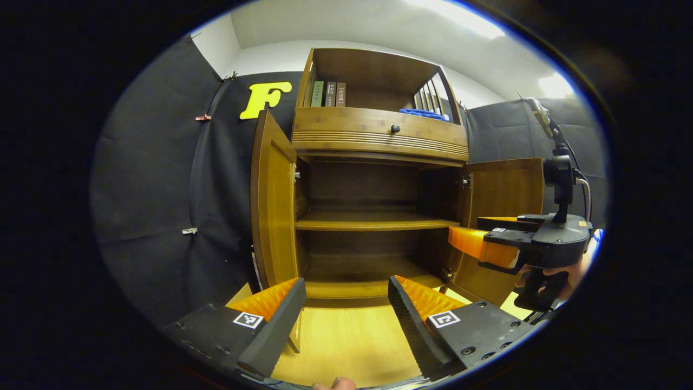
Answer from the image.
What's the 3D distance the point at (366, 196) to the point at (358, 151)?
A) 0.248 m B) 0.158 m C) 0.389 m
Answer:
C
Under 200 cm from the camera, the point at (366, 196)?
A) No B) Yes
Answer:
B
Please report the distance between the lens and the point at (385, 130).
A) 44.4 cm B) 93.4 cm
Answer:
A
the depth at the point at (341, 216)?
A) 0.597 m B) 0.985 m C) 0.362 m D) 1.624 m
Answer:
A
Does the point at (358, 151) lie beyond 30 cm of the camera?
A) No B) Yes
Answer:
B
